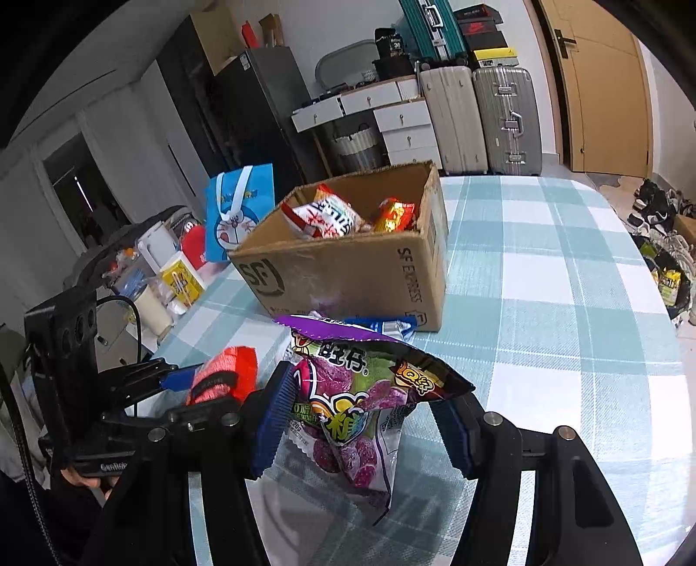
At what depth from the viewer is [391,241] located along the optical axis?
0.176 metres

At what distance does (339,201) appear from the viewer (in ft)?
0.830

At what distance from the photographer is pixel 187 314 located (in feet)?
1.369

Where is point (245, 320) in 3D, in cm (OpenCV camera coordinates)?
(-15.6, 2.6, 33.8)

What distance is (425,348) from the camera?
0.734 ft

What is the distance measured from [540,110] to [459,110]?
3.002 ft

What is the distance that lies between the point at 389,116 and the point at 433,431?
6.117ft

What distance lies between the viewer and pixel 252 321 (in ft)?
1.091

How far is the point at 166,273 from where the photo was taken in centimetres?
51.9

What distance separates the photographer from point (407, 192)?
0.986ft

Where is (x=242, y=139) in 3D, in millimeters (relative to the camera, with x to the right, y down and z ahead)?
(-1138, -1566, 2054)

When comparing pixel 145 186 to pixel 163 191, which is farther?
pixel 163 191

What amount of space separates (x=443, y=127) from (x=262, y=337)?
67.57 inches

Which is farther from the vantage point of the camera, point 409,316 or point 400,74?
point 400,74

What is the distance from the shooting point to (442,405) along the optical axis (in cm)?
8.6

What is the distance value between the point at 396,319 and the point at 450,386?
145 mm

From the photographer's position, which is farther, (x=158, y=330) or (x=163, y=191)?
(x=163, y=191)

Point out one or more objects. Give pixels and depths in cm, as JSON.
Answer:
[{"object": "purple gummy bag", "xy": [361, 392], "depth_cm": 9.8}]
